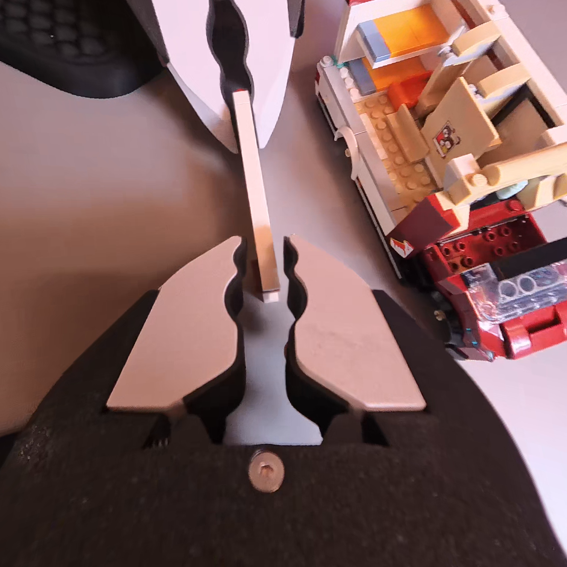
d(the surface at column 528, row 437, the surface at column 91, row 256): 25.0 cm
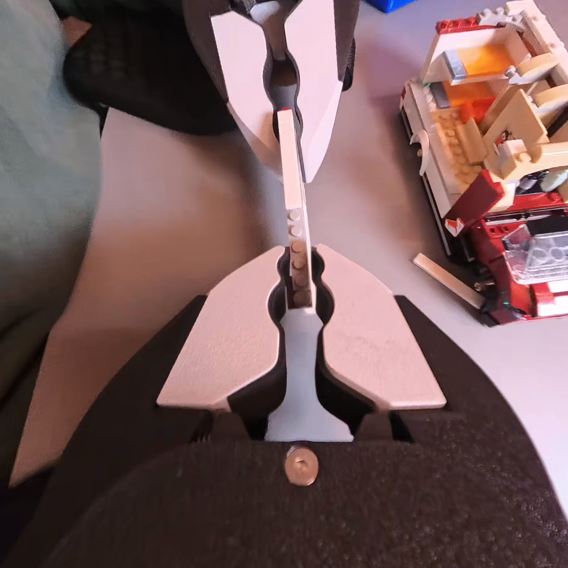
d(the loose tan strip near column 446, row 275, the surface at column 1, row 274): 25.3 cm
